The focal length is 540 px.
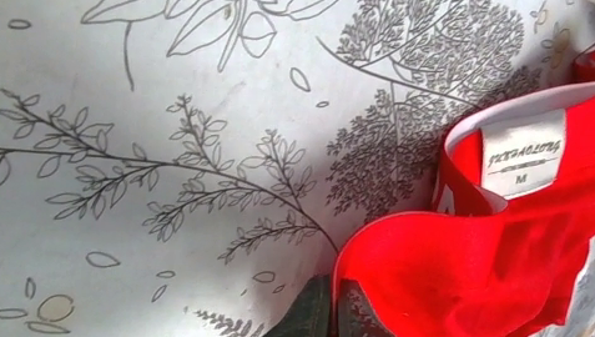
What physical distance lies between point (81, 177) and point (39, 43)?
27mm

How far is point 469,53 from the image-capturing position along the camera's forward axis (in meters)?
0.176

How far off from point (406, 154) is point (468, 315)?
65 millimetres

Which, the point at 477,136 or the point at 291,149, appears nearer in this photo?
the point at 291,149

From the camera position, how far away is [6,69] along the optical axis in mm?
95

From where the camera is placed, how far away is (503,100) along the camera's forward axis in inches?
8.01

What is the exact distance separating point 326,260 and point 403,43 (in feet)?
0.236

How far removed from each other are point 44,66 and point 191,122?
3.2 cm

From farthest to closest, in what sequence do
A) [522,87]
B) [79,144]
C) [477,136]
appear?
[522,87] > [477,136] > [79,144]

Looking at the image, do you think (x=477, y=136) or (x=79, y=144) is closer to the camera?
(x=79, y=144)

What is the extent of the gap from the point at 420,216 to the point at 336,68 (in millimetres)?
53

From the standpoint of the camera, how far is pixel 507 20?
0.596 ft

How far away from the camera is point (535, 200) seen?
0.205 meters

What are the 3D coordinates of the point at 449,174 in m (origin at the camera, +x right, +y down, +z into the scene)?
(0.053, 0.002, 0.182)

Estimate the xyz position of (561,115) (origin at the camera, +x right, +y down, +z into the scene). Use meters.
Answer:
(0.098, -0.020, 0.193)

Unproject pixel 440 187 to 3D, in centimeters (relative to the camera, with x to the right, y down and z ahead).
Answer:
(5.2, 0.7, 19.2)

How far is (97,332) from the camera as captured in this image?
0.128 meters

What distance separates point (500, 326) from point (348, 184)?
0.098m

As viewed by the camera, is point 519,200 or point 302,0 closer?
point 302,0

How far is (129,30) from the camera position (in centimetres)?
10.5

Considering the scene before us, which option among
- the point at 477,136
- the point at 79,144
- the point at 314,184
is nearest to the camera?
the point at 79,144

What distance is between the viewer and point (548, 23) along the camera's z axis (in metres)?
0.201

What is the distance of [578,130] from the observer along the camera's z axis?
0.654 ft
